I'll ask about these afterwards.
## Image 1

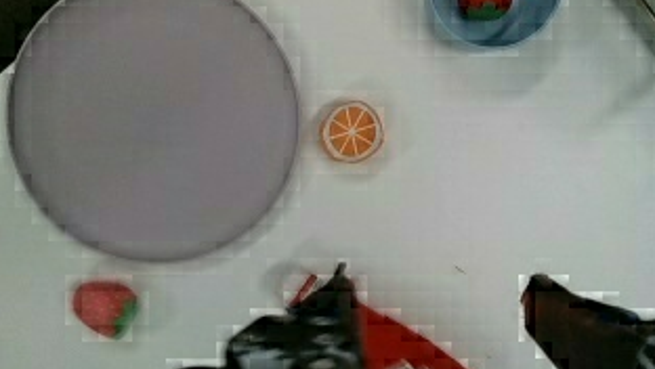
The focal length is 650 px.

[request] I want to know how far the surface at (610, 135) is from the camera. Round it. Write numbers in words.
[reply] Fifty-nine centimetres
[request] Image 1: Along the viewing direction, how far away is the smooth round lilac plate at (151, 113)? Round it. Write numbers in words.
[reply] Fifty-seven centimetres
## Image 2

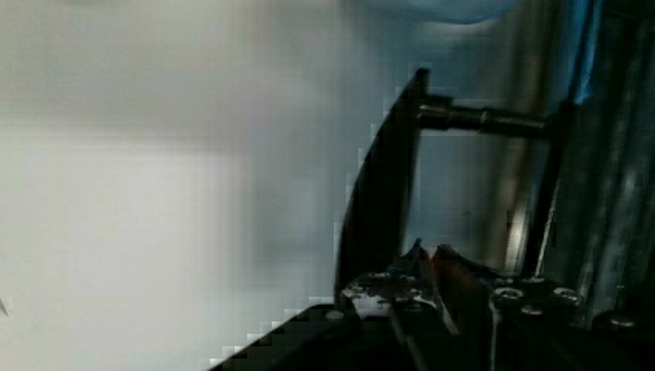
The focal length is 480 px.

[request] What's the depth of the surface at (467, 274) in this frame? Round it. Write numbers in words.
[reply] Fourteen centimetres
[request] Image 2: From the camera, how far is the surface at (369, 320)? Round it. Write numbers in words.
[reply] Eleven centimetres
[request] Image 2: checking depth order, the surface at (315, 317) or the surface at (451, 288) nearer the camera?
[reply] The surface at (315, 317)
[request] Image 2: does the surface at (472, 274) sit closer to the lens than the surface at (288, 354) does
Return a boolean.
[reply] False
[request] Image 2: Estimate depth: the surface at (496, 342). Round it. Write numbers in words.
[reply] Twelve centimetres
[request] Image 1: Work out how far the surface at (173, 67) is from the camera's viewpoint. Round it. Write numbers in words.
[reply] Fifty-six centimetres
